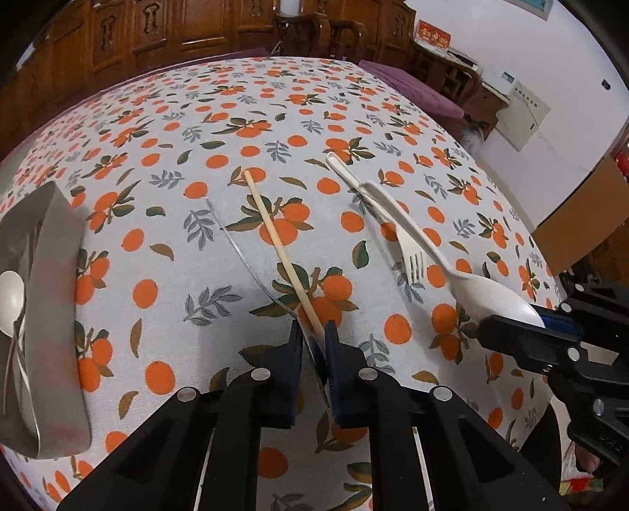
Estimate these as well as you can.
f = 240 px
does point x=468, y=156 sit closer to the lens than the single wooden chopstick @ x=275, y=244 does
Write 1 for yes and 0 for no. 0
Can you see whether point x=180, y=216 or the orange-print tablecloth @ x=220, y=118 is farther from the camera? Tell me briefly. Looks like the orange-print tablecloth @ x=220, y=118.
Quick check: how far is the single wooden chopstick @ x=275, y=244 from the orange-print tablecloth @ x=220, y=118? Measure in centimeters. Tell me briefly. Roughly 20.0 cm.
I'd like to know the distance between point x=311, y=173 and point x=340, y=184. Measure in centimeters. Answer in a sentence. It's about 2.8 cm.
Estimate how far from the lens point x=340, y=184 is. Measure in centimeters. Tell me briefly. 20.9 cm, roughly.
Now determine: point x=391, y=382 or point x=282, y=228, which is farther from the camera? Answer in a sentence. Point x=282, y=228 is deeper.
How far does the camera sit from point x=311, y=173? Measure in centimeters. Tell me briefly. Roughly 21.0 cm from the viewpoint.
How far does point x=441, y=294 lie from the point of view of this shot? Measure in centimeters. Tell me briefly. 17.4 cm, roughly.
